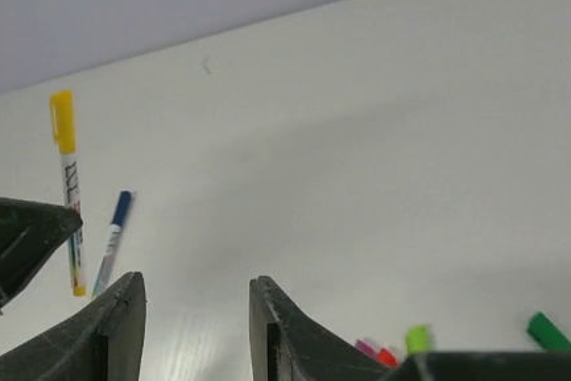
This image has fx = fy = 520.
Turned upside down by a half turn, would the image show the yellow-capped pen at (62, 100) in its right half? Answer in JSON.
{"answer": "yes"}
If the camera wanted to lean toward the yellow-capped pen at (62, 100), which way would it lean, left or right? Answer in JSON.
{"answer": "left"}
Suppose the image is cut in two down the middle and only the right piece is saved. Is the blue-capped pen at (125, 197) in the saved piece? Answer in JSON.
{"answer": "no"}
